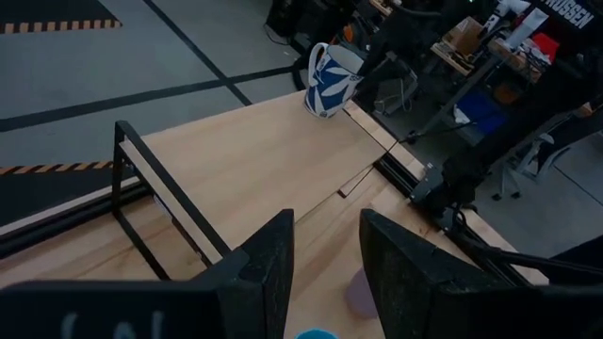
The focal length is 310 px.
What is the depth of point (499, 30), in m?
2.149
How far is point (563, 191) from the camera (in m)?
3.554
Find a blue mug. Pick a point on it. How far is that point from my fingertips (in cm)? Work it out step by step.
Where the fingertips would meet: pixel (331, 225), depth ≈ 11.0 cm
Blue mug: pixel (334, 78), depth ≈ 50.5 cm
Forward = object depth - fingertip depth = 50.5 - 11.0 = 39.5 cm
Right of the fingertips ≈ 4.1 cm
Down from the fingertips ≈ -17.5 cm
Straight-line distance = sqrt(forward^2 + right^2 + down^2) = sqrt(39.5^2 + 4.1^2 + (-17.5)^2) = 43.4 cm
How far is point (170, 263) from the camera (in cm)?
43.2
